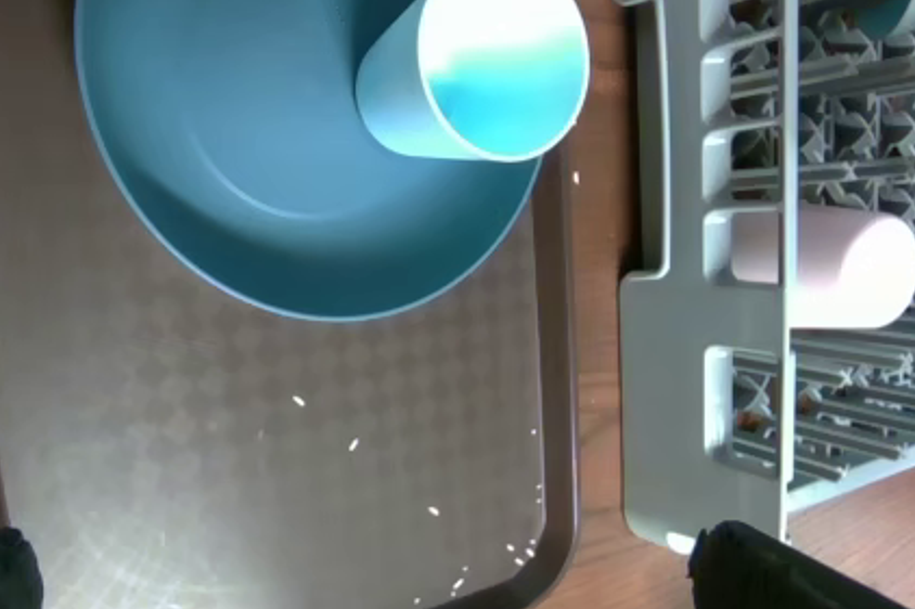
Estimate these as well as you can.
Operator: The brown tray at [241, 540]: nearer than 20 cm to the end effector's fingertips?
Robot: no
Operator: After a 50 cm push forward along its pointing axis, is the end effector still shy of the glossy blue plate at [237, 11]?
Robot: no
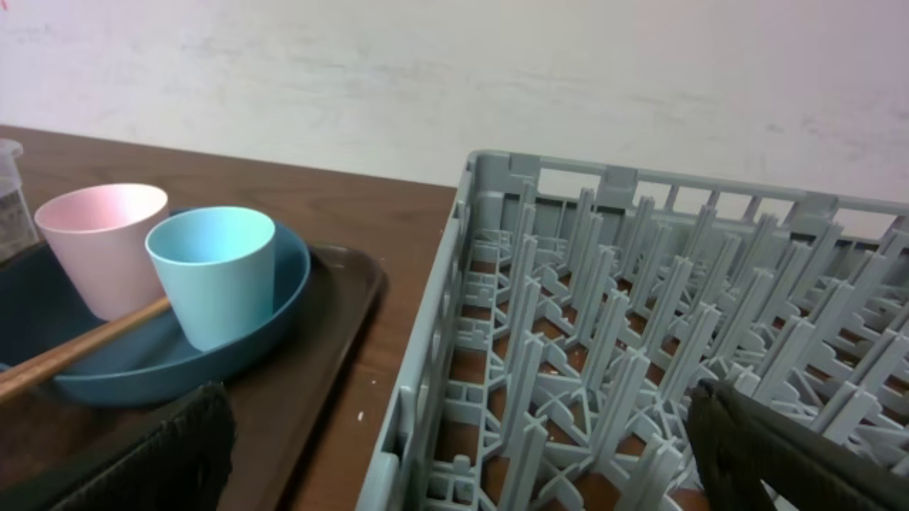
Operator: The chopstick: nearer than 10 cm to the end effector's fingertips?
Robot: no
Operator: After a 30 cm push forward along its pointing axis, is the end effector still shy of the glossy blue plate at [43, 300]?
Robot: no
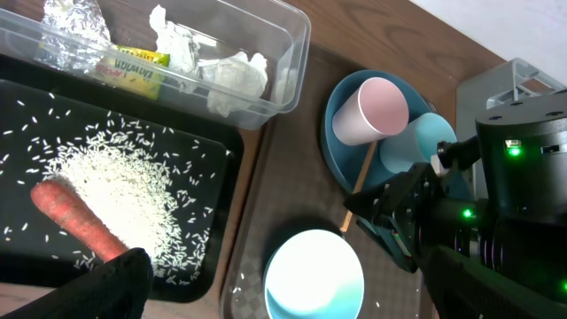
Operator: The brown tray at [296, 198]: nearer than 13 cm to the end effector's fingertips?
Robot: no
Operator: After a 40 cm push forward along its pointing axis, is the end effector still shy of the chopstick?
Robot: no
